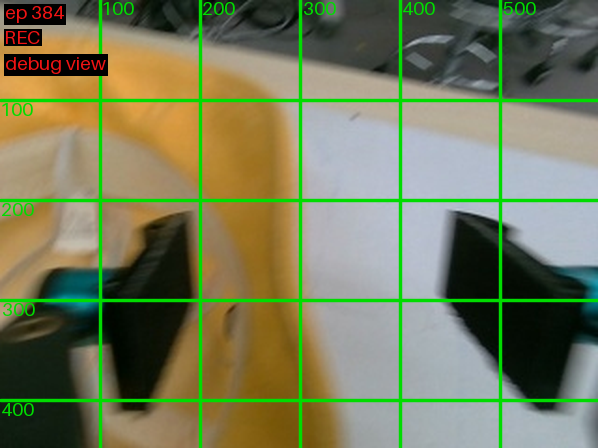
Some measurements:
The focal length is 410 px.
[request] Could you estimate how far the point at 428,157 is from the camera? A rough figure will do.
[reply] approximately 10 in
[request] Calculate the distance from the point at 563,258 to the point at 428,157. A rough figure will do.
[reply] approximately 3 in
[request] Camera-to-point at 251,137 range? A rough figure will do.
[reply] approximately 8 in
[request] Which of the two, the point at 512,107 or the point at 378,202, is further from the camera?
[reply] the point at 512,107
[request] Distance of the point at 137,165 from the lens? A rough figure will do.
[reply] approximately 8 in
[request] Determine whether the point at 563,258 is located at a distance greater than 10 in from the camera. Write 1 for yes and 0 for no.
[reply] 0
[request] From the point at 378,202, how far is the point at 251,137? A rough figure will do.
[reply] approximately 3 in
